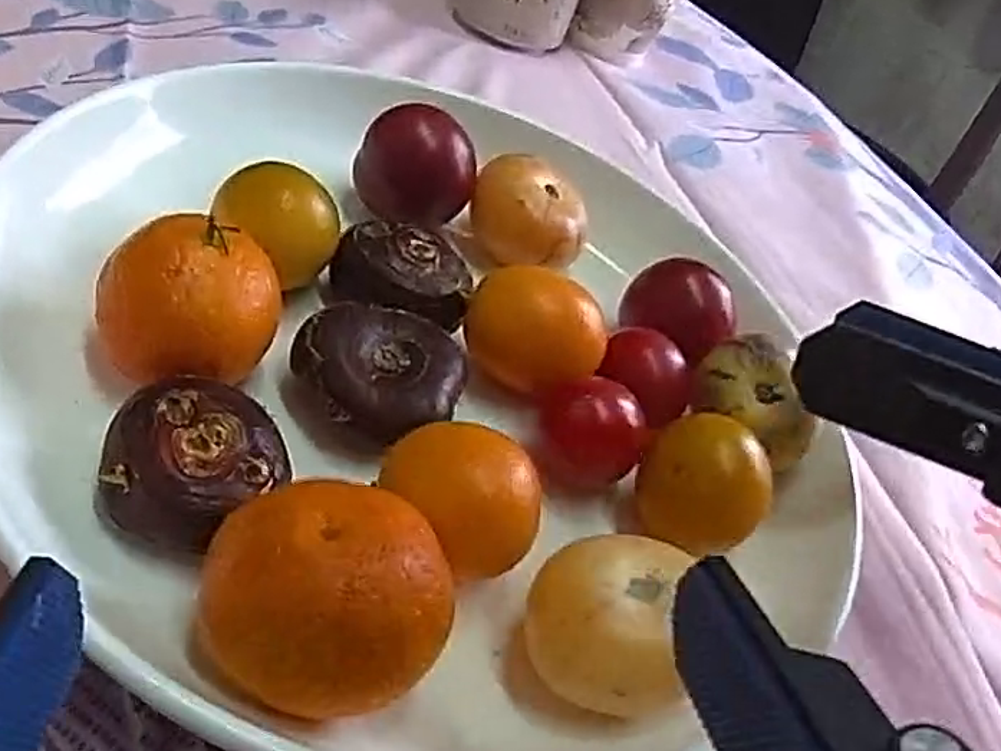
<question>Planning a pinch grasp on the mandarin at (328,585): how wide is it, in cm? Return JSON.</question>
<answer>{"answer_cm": 4.7}</answer>
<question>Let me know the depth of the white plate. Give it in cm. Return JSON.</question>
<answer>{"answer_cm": 19.5}</answer>
